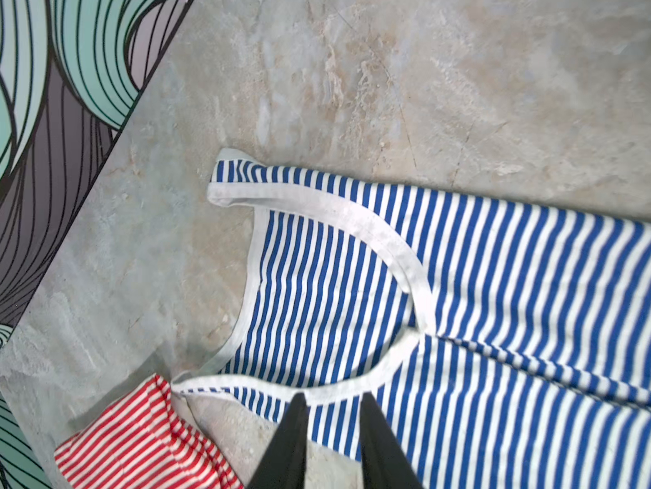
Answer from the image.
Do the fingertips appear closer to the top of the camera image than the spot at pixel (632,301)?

no

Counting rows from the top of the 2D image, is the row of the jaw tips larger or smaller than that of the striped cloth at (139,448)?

smaller

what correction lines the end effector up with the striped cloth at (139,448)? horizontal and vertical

20.2 cm left; 22.5 cm down

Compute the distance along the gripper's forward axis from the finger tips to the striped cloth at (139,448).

11.4 cm

